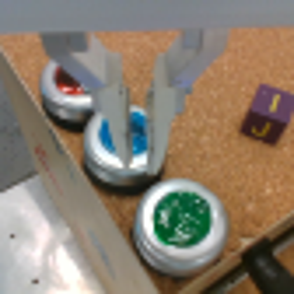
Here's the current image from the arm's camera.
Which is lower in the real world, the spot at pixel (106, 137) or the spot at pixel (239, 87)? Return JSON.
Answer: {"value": "spot at pixel (239, 87)"}
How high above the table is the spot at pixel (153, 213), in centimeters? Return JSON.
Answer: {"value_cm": 3.8}
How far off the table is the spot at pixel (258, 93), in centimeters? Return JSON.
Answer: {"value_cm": 3.5}
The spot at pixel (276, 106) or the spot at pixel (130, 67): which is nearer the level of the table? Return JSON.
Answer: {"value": "spot at pixel (130, 67)"}
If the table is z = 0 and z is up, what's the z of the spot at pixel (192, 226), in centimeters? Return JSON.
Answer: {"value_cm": 4.0}
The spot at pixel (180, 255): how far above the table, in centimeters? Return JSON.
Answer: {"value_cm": 3.6}
